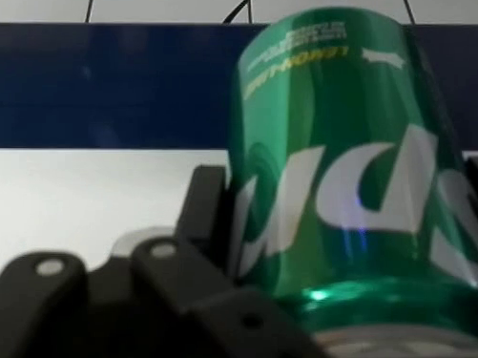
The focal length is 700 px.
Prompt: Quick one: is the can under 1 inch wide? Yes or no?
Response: No.

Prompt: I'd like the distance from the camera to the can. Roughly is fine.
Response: 6 inches.

